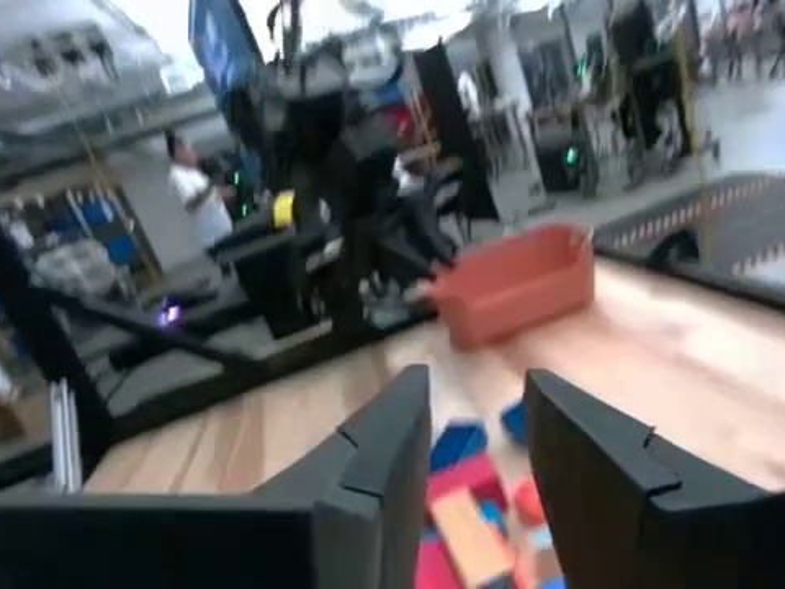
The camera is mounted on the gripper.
(1) The orange block seen at x=479, y=553 is staying where it is; to get the blue block seen at x=462, y=442 there, must it go farther from the camera or closer to it?
Solution: closer
(2) Is the red block seen at x=435, y=558 too far for the gripper's fingertips, given they can travel 0.3 metres at most? Return a boolean.
Solution: False
(3) To drag the blue block seen at x=462, y=442 across to the orange block seen at x=479, y=553, does it go up or down in the image?
Solution: down
